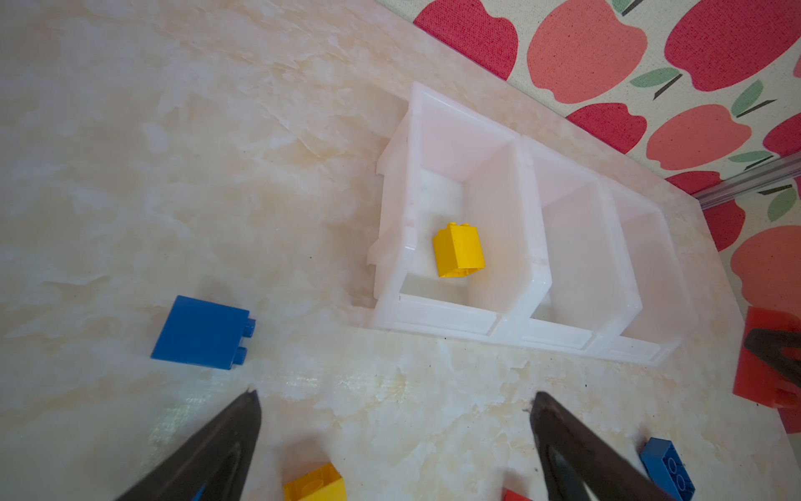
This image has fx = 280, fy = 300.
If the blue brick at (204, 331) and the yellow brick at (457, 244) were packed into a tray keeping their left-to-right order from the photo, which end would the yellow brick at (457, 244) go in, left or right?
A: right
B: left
A
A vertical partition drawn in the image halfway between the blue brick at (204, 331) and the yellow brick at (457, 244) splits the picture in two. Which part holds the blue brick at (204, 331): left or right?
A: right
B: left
B
